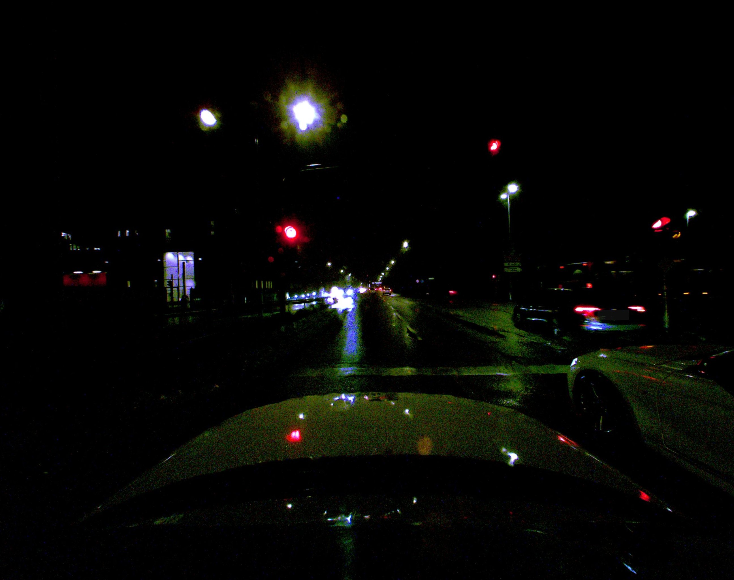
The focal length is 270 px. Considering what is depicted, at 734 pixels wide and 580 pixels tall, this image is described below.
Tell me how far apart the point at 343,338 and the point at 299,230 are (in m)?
3.68

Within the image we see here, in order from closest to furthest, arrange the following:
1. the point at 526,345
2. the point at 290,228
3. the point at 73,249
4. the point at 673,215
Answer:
the point at 73,249 < the point at 526,345 < the point at 290,228 < the point at 673,215

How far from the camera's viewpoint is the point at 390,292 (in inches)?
2422

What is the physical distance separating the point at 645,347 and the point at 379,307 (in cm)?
1889

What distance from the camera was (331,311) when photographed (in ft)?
51.0

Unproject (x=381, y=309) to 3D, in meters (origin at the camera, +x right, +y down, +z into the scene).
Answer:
(0.66, 1.46, 18.88)

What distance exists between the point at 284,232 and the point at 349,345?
418 cm

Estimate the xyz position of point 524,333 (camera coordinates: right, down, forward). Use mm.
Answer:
(4958, 1442, 8972)

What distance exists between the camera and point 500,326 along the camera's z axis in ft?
34.7

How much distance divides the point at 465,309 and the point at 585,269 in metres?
9.17

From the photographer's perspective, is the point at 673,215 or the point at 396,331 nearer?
the point at 396,331

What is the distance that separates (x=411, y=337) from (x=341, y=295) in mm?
42053

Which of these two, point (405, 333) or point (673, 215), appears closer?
point (405, 333)

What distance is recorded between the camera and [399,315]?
50.2 ft

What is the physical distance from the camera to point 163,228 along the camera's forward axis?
1676 inches

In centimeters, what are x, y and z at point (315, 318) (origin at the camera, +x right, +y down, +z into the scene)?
(-252, 132, 1214)

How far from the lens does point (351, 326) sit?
11.2m

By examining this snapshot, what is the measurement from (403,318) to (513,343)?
21.5 feet

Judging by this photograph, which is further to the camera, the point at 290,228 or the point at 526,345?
the point at 290,228

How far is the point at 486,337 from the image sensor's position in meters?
8.46

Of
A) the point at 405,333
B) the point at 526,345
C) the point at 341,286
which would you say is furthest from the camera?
the point at 341,286

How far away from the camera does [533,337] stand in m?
8.13

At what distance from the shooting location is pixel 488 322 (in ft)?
38.4
